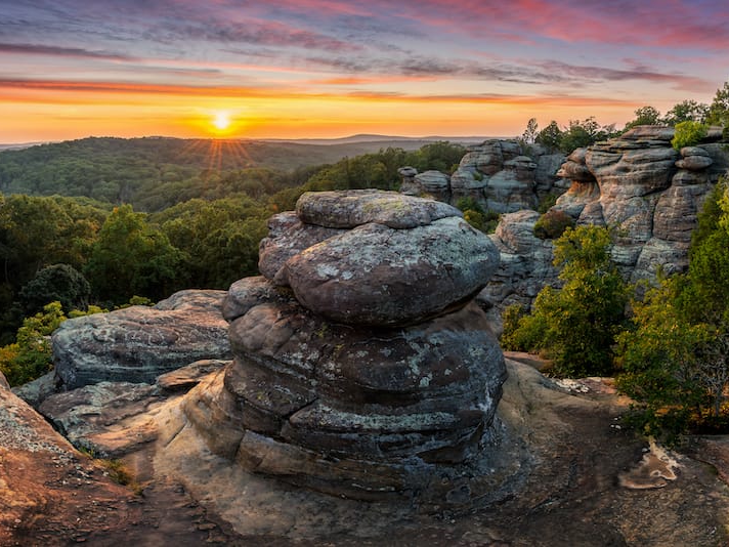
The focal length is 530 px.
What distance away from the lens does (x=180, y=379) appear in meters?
20.1

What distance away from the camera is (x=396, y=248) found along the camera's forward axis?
13904 millimetres

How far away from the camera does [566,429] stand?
16571 mm

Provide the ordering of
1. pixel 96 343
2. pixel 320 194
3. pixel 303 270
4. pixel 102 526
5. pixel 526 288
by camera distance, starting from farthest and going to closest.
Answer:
pixel 526 288 > pixel 96 343 > pixel 320 194 > pixel 303 270 > pixel 102 526

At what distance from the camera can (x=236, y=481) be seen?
13766 mm

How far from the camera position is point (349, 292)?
43.5 feet

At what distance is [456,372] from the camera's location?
44.8ft

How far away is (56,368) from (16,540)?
12.8 meters

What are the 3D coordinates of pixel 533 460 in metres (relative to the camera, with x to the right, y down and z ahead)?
(4.73, 5.21, 14.80)

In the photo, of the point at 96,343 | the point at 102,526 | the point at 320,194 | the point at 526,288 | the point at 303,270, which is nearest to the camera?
the point at 102,526

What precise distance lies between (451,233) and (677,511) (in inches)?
337

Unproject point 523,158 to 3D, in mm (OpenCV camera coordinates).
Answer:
(23256, -16816, 77374)

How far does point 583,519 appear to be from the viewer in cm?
1227

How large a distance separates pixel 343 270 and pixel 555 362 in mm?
15533

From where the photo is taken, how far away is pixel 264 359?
14.8 metres

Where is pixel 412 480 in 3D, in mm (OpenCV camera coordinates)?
(1181, 5126, 13149)

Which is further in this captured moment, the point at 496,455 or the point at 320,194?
the point at 320,194

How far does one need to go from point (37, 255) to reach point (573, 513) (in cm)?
5268

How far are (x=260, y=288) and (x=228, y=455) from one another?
17.4 ft

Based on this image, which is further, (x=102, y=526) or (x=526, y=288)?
(x=526, y=288)

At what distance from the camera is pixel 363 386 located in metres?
13.1

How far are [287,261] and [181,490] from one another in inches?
259

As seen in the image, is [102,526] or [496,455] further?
[496,455]
